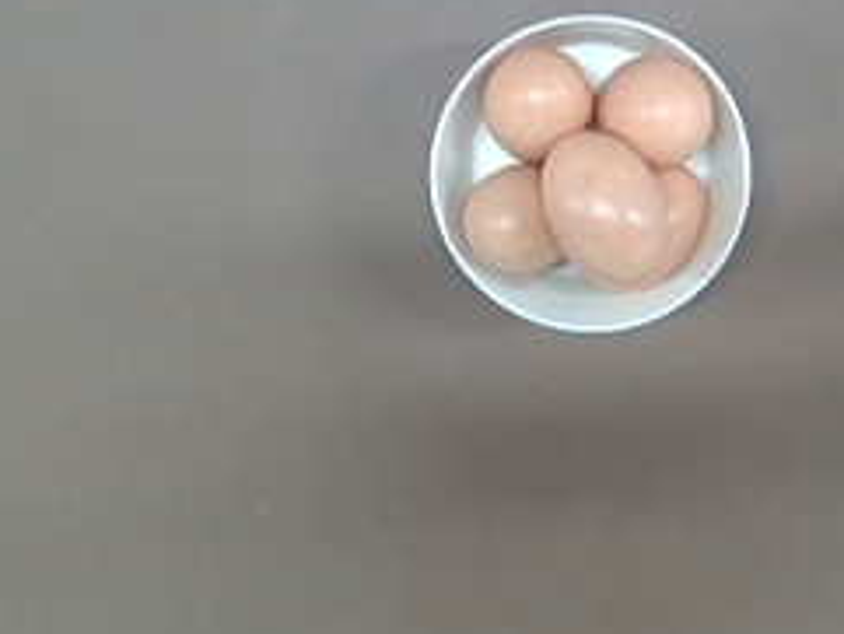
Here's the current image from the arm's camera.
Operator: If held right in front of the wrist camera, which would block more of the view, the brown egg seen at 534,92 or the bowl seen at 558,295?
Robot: the bowl
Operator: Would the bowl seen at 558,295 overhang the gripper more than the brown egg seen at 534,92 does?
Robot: yes
